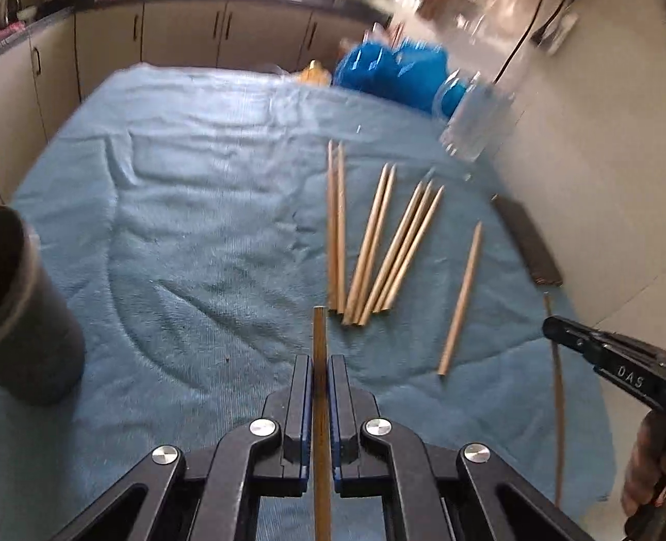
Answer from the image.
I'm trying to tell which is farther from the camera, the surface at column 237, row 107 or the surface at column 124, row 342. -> the surface at column 237, row 107
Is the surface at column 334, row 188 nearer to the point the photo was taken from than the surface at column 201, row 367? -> no
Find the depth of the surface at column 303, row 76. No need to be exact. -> 76 centimeters
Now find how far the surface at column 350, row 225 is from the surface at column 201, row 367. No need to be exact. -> 19 centimeters
